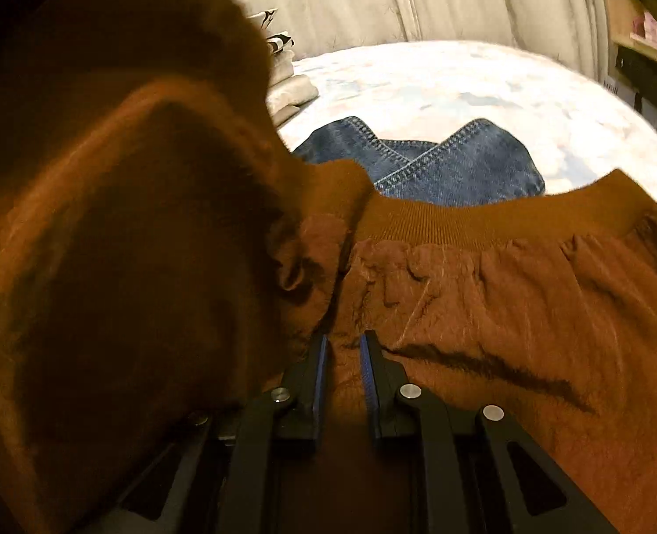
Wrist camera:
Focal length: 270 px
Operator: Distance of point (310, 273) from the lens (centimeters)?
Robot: approx. 12.8 centimeters
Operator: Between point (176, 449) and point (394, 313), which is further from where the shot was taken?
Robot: point (394, 313)
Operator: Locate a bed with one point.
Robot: (462, 81)
